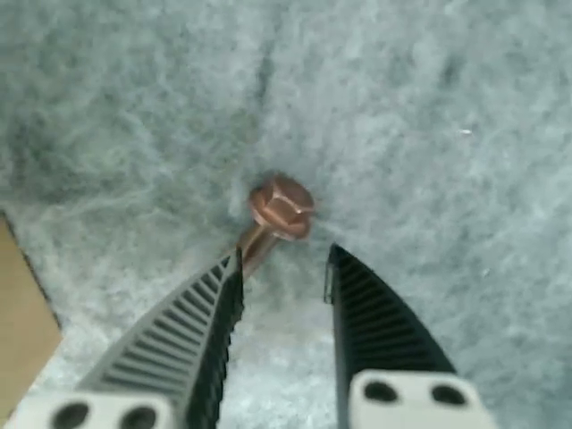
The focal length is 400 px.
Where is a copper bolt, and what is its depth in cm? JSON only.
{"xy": [281, 205], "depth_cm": 12.2}
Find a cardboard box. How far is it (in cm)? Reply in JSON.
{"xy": [30, 337], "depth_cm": 14.4}
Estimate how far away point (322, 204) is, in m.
0.137
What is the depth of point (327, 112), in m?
0.124
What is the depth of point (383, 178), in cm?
13.3
